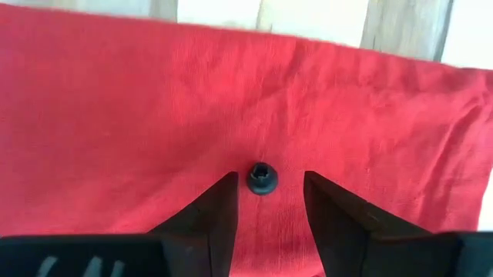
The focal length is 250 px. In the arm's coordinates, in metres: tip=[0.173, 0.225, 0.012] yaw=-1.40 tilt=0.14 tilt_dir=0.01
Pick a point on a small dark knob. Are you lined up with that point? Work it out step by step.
Small dark knob: pixel (261, 178)
Where the gripper would land: (274, 177)
Offset right in the picture: about -0.006 m
Offset up in the picture: about 0.000 m
Picture right, in the arm's axes = (cos(yaw), sin(yaw)) = (cos(-1.40), sin(-1.40)) = (0.170, -0.985)
Picture up, in the arm's axes = (-sin(yaw), cos(yaw)) = (0.985, 0.170)
Move = offset right * picture right + offset up * picture up = -0.006 * (0.170, -0.985) + 0.000 * (0.985, 0.170) = (-0.001, 0.006) m
New position = tip + move = (0.173, 0.225) + (-0.001, 0.006) = (0.172, 0.231) m
Distance to move = sqrt((-0.001)^2 + 0.006^2) = 0.006 m
Lined up (within 0.02 m)? 0.006 < 0.02, so yes
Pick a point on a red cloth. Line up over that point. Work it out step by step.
Red cloth: pixel (115, 108)
Where the gripper would land: (274, 177)
Offset right in the picture: about -0.069 m
Offset up in the picture: about 0.031 m
Picture right, in the arm's axes = (cos(yaw), sin(yaw)) = (cos(-1.40), sin(-1.40)) = (0.170, -0.985)
Picture up, in the arm's axes = (-sin(yaw), cos(yaw)) = (0.985, 0.170)
Move = offset right * picture right + offset up * picture up = -0.069 * (0.170, -0.985) + 0.031 * (0.985, 0.170) = (0.019, 0.073) m
New position = tip + move = (0.173, 0.225) + (0.019, 0.073) = (0.192, 0.298) m
Distance to move = sqrt(0.019^2 + 0.073^2) = 0.075 m
Lined up already (within 0.02 m)? 0.075 >= 0.02, so no
